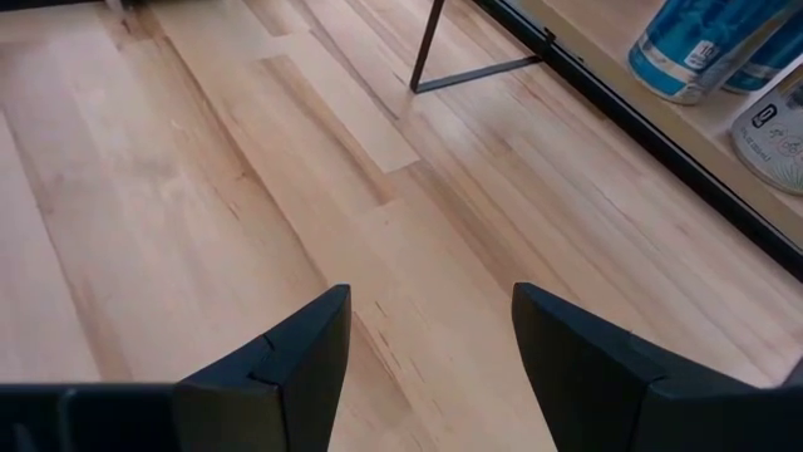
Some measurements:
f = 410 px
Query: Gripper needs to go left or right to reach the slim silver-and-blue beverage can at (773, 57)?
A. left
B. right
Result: B. right
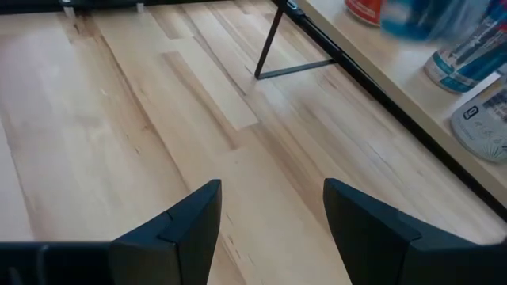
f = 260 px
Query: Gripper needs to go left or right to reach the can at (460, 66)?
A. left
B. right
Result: B. right
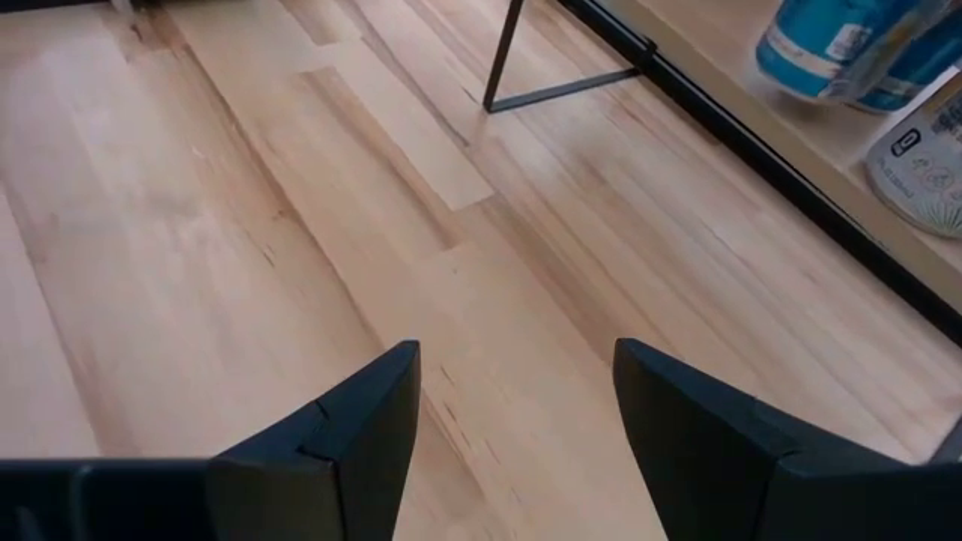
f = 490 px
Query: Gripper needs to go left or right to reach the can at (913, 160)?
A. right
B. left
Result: A. right
